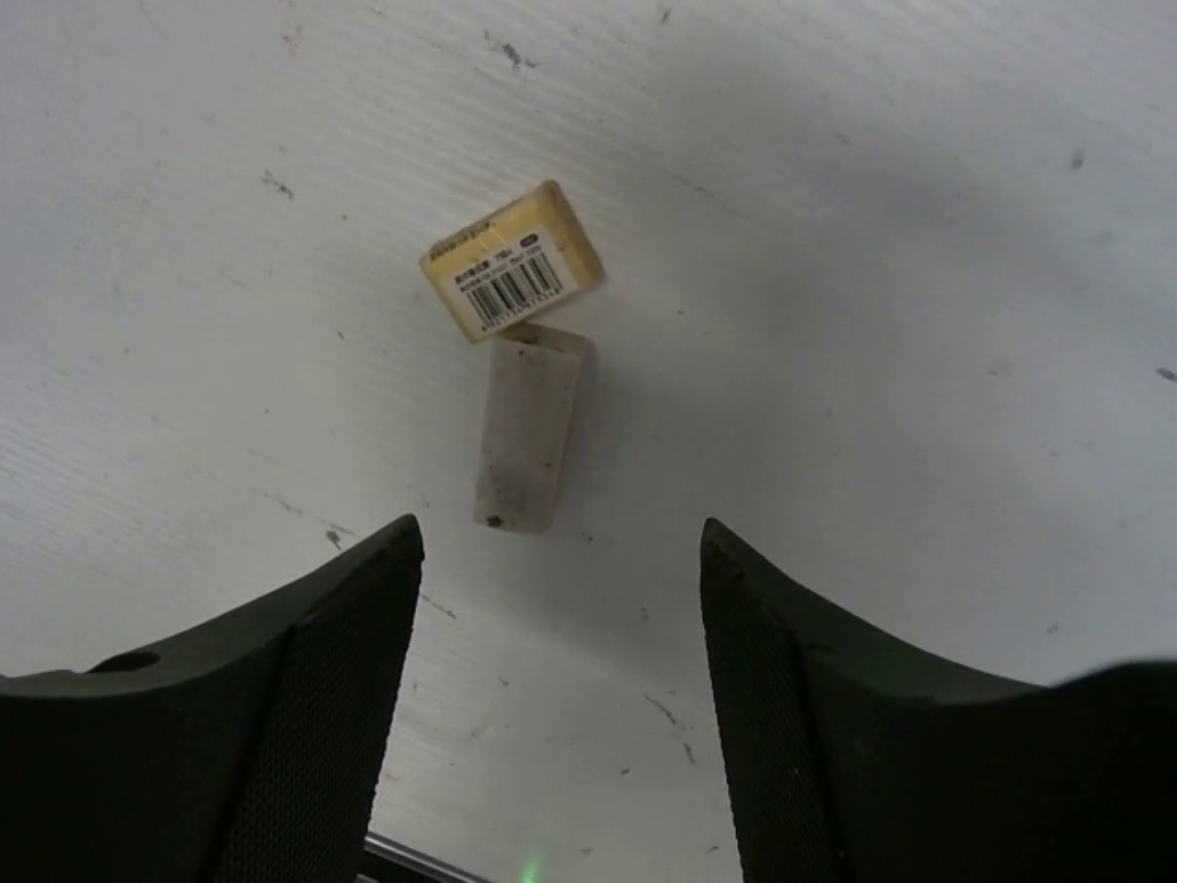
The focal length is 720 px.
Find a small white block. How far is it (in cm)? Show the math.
Location: (537, 363)
Edge pixels: (485, 419), (566, 437)
Span in the image = sqrt((566 - 485)**2 + (437 - 419)**2) = 83 px
Actual span ~ 2.0 cm
Depth = focal length * actual span / span in the image = 720 * 2.0 / 83 = 17.3 cm
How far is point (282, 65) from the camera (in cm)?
14.9
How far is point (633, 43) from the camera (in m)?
0.136
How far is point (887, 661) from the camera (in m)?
0.078
